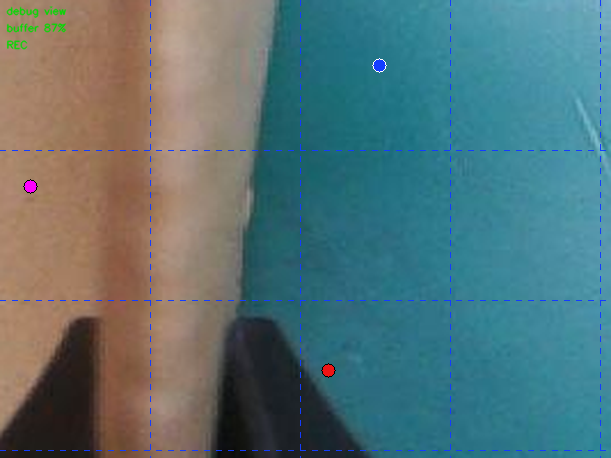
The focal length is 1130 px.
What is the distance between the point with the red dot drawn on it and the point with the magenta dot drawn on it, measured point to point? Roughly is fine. Approximately 2 inches.
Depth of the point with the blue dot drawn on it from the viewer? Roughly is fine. Approximately 6 inches.
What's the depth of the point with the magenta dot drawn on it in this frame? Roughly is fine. Somewhere near 6 inches.
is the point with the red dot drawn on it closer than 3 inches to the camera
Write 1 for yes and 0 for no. 0
